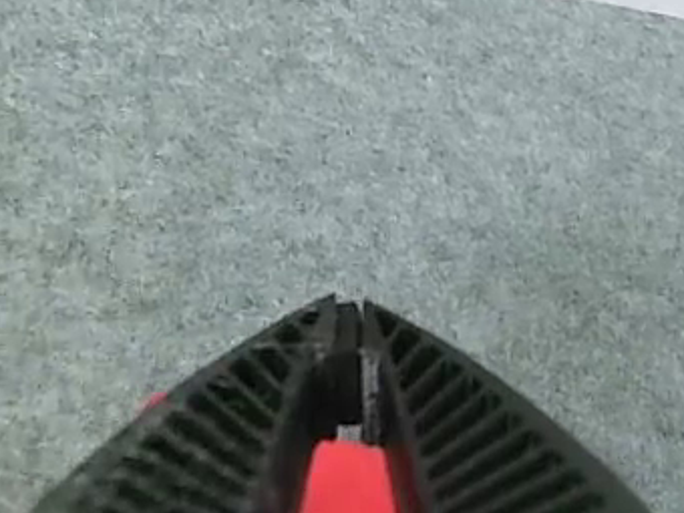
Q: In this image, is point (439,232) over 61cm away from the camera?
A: no
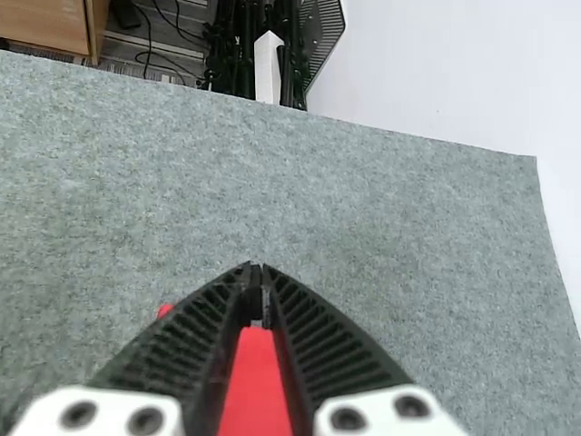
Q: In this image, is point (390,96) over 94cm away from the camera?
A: no
